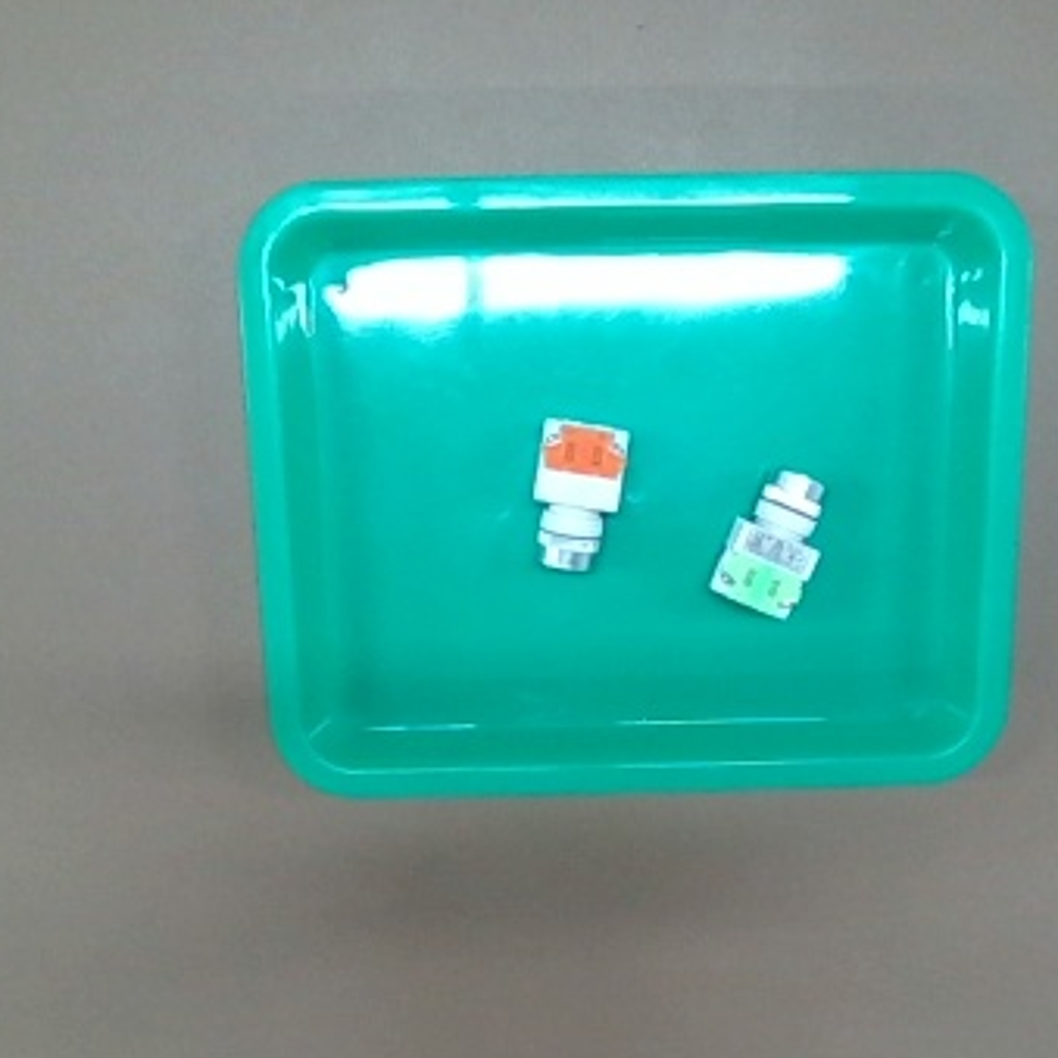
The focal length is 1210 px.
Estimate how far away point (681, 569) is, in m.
0.56
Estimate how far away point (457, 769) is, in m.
0.55
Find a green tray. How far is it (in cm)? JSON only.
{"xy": [825, 329], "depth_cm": 53.6}
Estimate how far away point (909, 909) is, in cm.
59.4
